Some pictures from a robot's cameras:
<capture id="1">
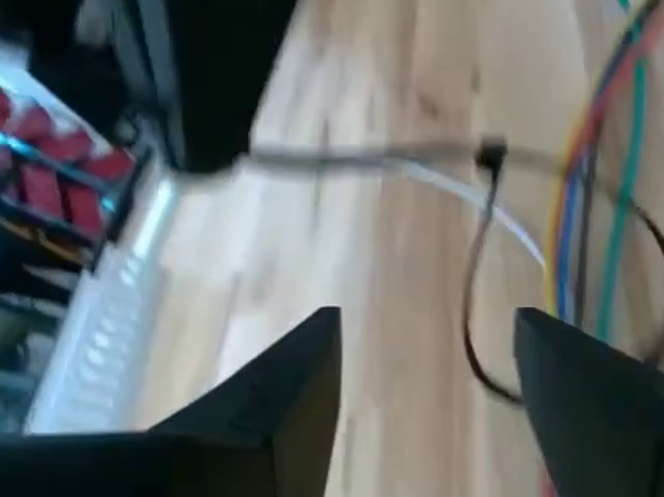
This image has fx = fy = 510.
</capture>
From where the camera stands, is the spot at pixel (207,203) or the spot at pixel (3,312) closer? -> spot at pixel (207,203)
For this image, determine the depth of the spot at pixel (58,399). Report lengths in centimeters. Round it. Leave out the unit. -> 34
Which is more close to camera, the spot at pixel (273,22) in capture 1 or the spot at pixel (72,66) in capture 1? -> spot at pixel (273,22) in capture 1
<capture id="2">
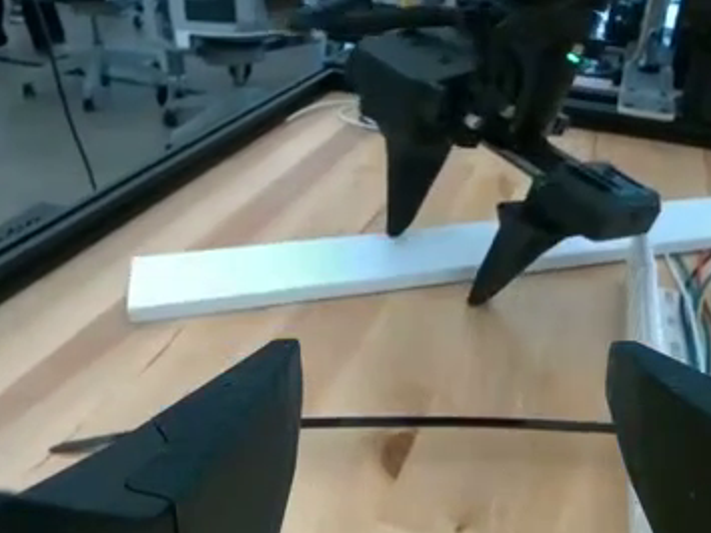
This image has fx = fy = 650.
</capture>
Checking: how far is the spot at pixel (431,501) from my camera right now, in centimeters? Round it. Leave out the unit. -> 25
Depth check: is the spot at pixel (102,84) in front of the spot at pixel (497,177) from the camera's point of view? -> No
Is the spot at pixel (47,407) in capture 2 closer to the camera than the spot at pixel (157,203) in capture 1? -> Yes
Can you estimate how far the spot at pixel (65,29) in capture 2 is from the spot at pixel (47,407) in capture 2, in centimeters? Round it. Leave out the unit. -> 328
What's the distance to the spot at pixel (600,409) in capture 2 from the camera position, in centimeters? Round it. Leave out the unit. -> 29
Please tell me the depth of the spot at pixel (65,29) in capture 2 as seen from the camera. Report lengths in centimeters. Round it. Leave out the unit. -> 310
